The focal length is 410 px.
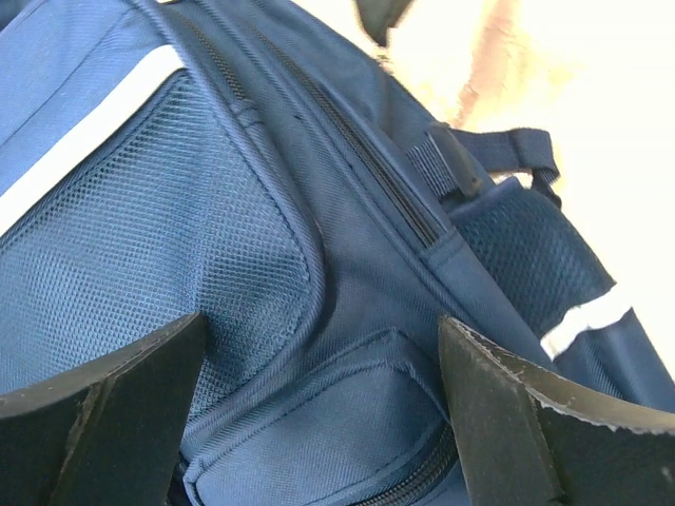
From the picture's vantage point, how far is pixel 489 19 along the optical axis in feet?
0.81

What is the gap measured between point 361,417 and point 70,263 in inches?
4.49

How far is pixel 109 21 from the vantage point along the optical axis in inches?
5.72

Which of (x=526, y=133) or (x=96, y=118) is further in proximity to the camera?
(x=526, y=133)

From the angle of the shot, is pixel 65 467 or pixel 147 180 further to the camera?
pixel 147 180

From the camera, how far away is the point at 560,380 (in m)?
0.09

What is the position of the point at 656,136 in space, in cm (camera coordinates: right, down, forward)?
(16.1, -6.2, 21.0)

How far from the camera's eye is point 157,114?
138 millimetres

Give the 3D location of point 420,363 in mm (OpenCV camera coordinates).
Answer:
(25, 36, 138)

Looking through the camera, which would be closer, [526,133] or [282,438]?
[282,438]

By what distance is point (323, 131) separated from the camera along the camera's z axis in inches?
5.65

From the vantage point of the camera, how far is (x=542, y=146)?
0.732ft

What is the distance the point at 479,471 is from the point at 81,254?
142mm

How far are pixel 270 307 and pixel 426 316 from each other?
0.174ft

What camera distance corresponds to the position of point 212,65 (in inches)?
5.44

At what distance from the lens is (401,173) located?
0.477ft

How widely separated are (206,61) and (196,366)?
0.330 ft

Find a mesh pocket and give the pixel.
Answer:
(128, 242)
